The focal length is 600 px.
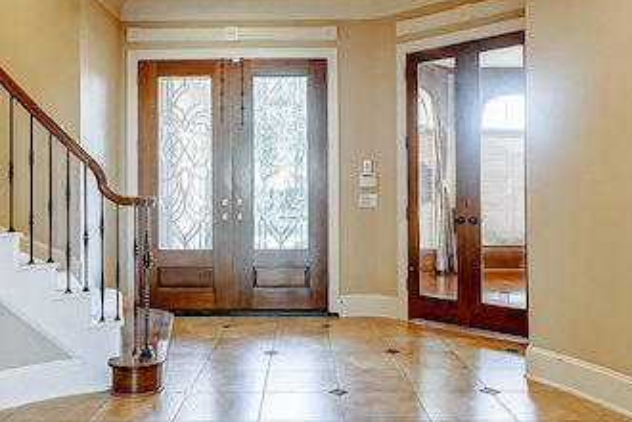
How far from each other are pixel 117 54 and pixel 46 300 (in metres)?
2.84

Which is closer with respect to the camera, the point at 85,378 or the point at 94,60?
the point at 85,378

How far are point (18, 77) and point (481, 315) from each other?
3.97 meters

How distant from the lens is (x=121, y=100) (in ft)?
17.9

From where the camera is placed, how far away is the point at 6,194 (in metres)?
4.13

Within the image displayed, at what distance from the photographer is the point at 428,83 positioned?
5.16m

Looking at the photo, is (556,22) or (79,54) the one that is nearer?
(556,22)

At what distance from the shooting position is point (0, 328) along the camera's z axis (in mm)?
3223

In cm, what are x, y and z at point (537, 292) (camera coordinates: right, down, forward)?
(139, 50, 380)

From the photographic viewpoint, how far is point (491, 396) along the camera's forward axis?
3497 mm

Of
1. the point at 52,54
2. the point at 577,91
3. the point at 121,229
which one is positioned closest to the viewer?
the point at 577,91

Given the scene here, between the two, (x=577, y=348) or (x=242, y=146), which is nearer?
(x=577, y=348)

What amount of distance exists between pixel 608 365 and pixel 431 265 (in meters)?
2.00

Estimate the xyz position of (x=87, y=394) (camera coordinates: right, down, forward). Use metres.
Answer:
(-1.34, 1.06, 3.52)

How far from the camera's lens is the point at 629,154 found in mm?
3107

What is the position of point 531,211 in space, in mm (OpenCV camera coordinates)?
(1355, -2, 3780)

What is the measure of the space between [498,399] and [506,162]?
197cm

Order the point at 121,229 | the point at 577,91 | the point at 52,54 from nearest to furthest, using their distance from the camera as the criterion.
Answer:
the point at 577,91
the point at 52,54
the point at 121,229

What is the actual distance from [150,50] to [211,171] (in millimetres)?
1264

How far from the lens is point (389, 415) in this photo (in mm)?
3200

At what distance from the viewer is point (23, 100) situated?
128 inches

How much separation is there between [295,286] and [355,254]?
0.64m

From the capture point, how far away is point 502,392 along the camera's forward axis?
11.7 ft
